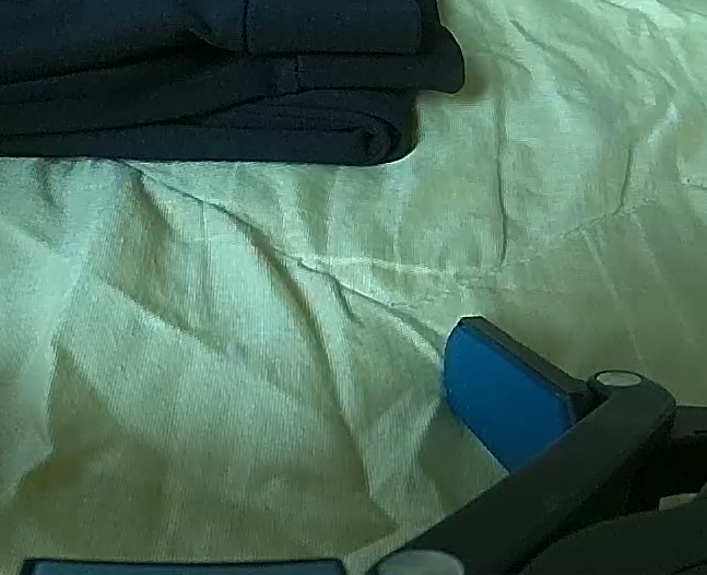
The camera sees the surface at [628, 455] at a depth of 8.4 centimeters.
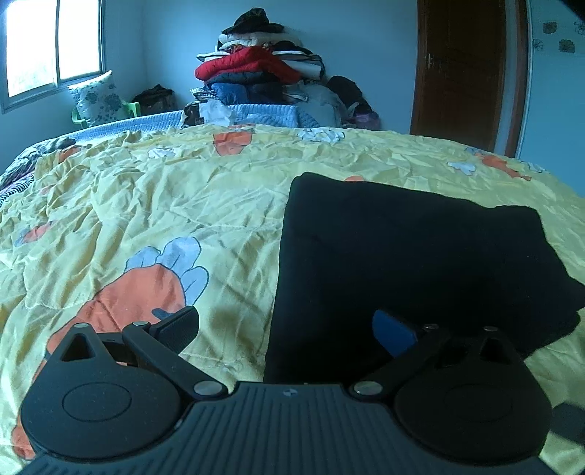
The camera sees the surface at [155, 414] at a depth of 4.7 centimeters.
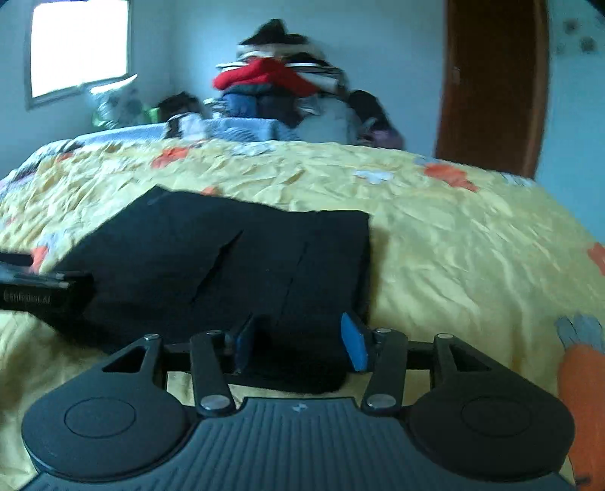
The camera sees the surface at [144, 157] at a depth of 58.9 centimeters.
